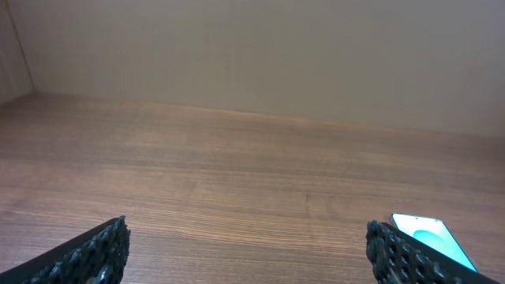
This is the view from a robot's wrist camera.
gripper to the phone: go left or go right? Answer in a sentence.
For the phone, it's right.
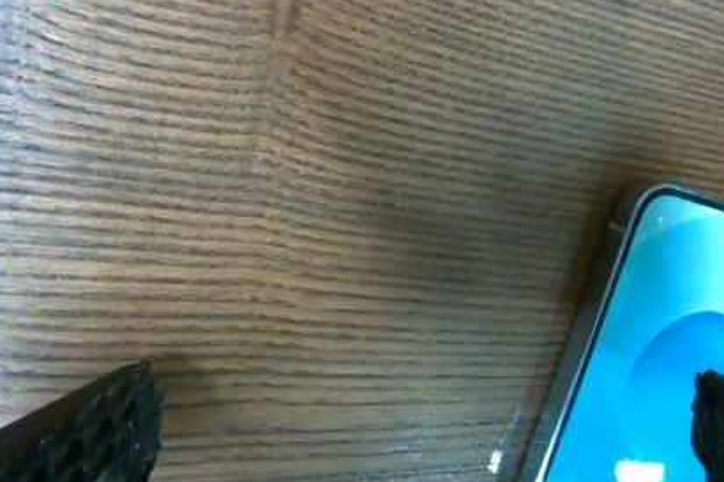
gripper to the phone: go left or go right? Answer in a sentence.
For the phone, it's right.
